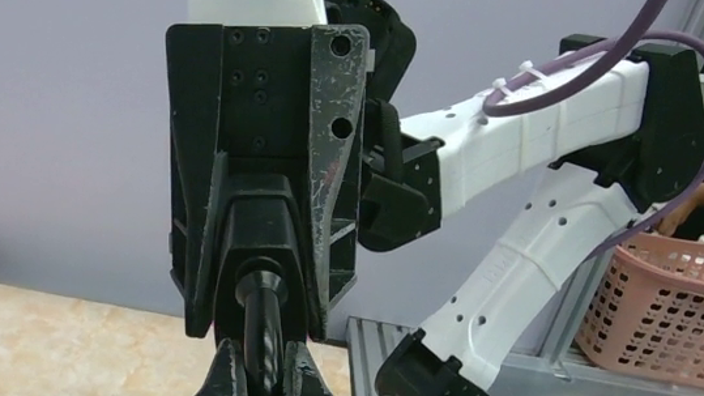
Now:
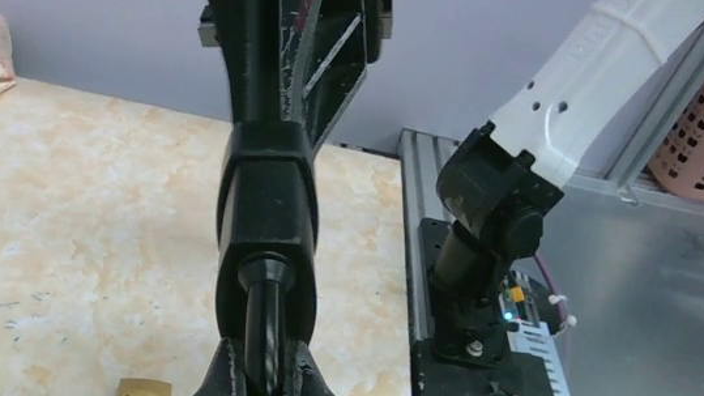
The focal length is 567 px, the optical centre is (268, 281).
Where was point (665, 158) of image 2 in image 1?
[588, 335]
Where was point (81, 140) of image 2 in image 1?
[43, 343]
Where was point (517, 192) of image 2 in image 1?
[449, 394]
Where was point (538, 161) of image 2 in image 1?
[465, 366]
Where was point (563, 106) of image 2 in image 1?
[482, 319]
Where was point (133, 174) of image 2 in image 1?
[92, 376]
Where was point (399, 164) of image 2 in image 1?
[346, 352]
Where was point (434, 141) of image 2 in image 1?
[378, 327]
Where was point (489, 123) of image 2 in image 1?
[420, 330]
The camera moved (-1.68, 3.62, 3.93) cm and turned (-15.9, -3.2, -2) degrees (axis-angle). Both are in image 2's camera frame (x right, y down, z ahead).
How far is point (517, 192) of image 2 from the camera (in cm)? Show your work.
Same point in image 1: (449, 394)
Lens distortion: small
With the camera's turn undone = (449, 394) rotated by (15.9, 3.2, 2) degrees = (480, 243)
Disparity in y = 243 - 192 = 51 px
Pixels from centre = 243 - 281 = -38 px
Depth = (focal length * move down - pixels from centre * move ahead) / disparity = (567 * 3.62 - (-38) * 3.93) / 51 = (2052.54 - (-149.34)) / 51 = 2201.88 / 51 = 43.2 cm
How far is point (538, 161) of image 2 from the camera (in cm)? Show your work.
Same point in image 1: (465, 366)
Lens distortion: small
With the camera's turn undone = (465, 366) rotated by (15.9, 3.2, 2) degrees = (500, 215)
Disparity in y = 215 - 161 = 54 px
Pixels from centre = 215 - 281 = -66 px
Depth = (focal length * move down - pixels from centre * move ahead) / disparity = (567 * 3.62 - (-66) * 3.93) / 54 = (2052.54 - (-259.38)) / 54 = 2311.92 / 54 = 42.8 cm
